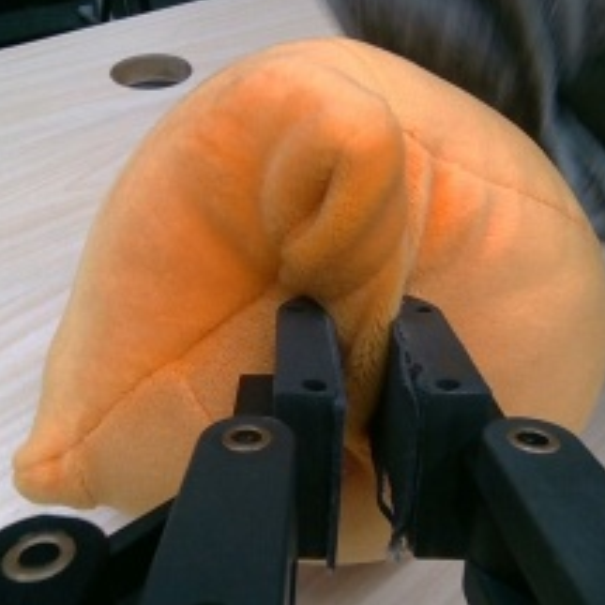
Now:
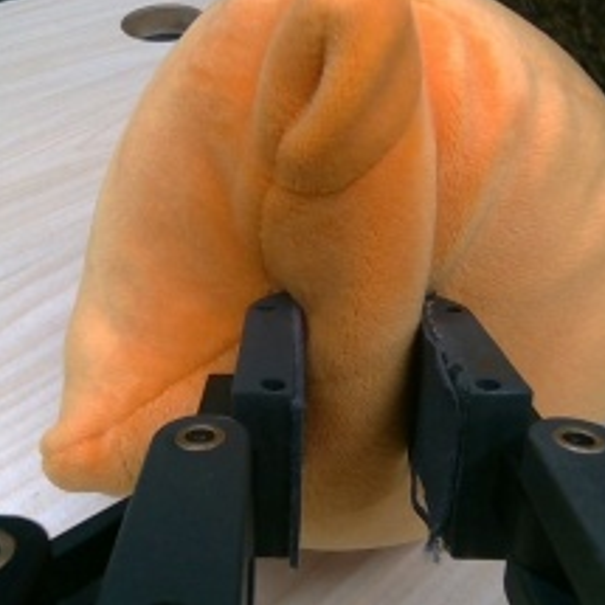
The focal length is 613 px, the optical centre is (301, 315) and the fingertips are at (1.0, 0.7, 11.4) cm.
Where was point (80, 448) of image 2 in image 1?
[42, 468]
